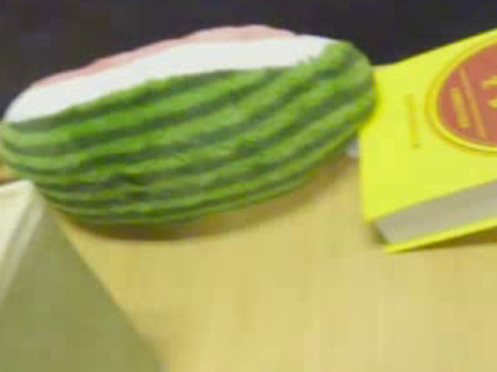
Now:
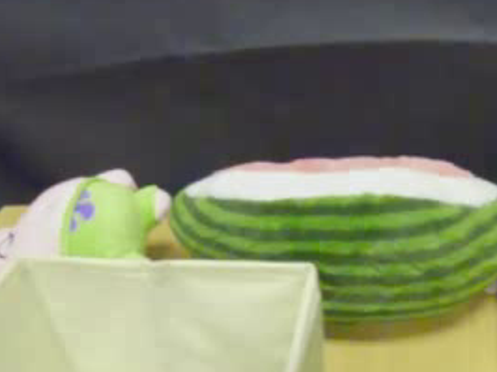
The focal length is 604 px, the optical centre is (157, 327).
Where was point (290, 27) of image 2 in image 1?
out of view
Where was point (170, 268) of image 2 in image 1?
out of view
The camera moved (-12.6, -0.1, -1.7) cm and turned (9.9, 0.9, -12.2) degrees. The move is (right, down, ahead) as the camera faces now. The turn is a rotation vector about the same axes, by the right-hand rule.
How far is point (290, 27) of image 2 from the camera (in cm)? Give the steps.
Same point in image 1: out of view, so can't triangulate
Depth by eye ≈ 56.9 cm
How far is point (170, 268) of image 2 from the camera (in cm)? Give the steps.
Same point in image 1: out of view, so can't triangulate
Depth by eye ≈ 31.8 cm
